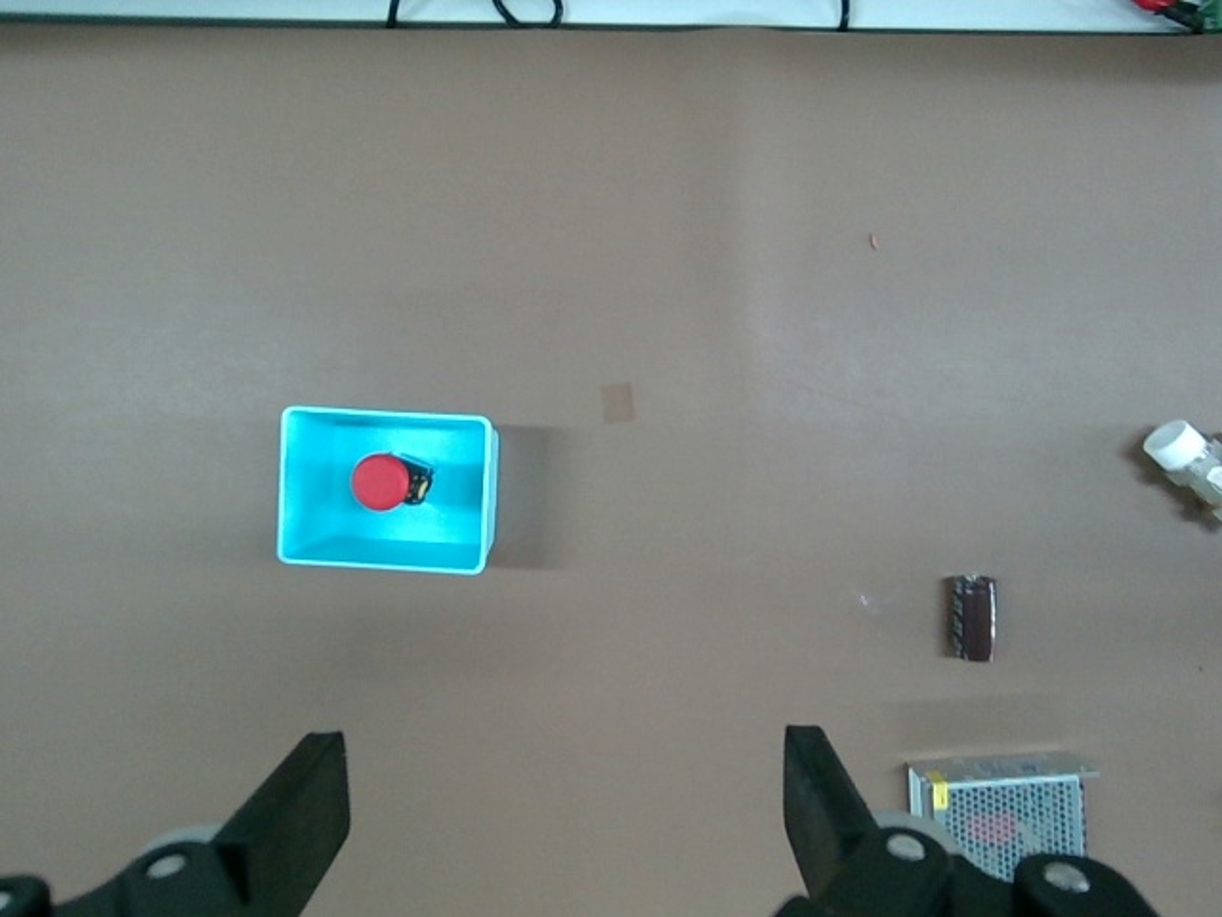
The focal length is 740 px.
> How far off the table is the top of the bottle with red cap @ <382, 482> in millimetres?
~78 mm
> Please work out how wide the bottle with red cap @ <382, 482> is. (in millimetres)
~37 mm
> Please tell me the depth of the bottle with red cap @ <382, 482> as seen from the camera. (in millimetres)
~495 mm
